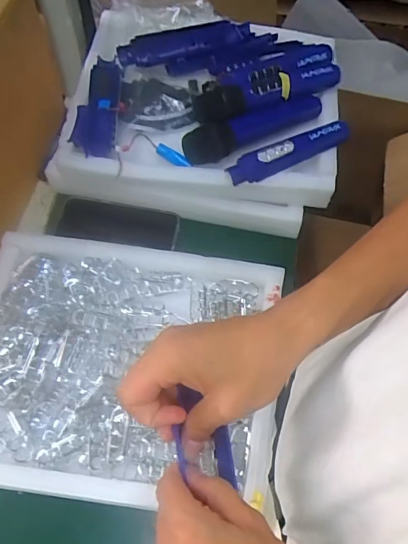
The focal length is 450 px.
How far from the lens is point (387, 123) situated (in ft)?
3.268

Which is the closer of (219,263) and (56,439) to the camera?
(56,439)

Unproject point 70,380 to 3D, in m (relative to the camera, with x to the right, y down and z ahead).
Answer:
(-0.147, 0.120, 0.491)

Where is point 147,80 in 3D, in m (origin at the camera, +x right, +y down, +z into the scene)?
(-0.079, -0.267, 0.637)

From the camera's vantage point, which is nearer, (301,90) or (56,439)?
(56,439)

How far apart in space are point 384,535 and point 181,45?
64.5 cm

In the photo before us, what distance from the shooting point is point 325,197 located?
1.881 ft

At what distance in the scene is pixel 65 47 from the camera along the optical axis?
0.666m

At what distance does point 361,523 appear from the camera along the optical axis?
25.4cm

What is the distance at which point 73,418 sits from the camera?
1.523 ft

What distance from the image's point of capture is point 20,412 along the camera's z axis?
469 millimetres

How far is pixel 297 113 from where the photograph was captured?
2.017ft

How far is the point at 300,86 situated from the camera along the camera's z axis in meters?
0.602

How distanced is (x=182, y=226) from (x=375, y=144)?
0.639 meters

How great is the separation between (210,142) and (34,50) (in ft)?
0.911

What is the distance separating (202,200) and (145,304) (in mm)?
159

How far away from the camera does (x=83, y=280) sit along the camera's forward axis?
543 mm

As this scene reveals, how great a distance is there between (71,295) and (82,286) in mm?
16

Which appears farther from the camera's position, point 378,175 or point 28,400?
point 378,175

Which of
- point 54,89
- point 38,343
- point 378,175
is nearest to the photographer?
point 38,343

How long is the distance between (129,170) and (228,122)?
0.141 metres

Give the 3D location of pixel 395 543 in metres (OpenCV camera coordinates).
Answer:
(0.100, 0.142, 0.226)

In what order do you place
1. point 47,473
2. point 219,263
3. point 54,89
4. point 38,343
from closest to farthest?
point 47,473 → point 38,343 → point 219,263 → point 54,89
